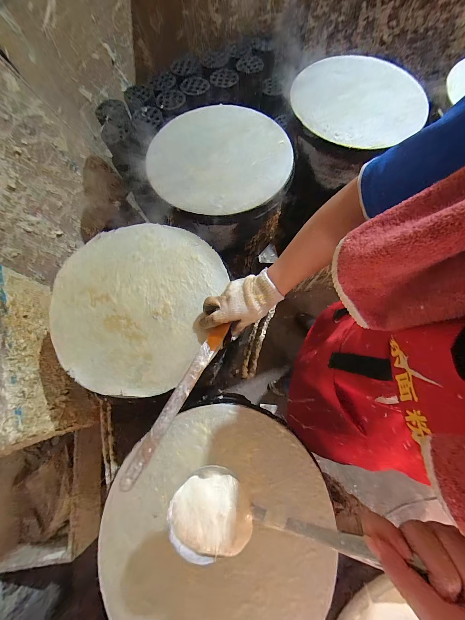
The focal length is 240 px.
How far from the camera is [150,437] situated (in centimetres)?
42.4

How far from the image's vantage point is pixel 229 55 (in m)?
0.860

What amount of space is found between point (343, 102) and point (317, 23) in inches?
31.15

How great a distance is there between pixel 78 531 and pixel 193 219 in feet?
4.006

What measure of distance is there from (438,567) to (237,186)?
66.1 centimetres

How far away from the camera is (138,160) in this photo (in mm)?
603

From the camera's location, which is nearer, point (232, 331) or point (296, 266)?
point (296, 266)

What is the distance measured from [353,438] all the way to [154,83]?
125.6 cm

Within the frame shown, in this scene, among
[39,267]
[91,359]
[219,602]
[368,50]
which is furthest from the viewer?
[368,50]

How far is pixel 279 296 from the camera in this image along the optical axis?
0.437 m

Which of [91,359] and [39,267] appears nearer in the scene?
[91,359]

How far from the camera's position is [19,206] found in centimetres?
85.5

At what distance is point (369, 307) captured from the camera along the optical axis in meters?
0.260

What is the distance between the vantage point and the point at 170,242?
0.546m

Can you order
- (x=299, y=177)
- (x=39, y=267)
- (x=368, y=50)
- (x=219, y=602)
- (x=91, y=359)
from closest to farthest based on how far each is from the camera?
(x=219, y=602) → (x=91, y=359) → (x=299, y=177) → (x=39, y=267) → (x=368, y=50)

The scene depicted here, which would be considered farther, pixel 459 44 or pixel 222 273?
pixel 459 44

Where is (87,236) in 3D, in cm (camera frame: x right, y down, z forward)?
(-62.9, -32.0, 102.9)

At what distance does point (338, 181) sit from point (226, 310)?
24.30 inches

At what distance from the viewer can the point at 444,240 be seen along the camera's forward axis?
15.7 cm

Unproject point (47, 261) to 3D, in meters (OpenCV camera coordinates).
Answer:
(-0.742, -0.196, 0.949)

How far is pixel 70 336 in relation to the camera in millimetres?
491

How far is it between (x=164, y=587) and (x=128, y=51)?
1813 mm

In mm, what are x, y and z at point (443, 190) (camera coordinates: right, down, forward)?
(162, -92, 181)
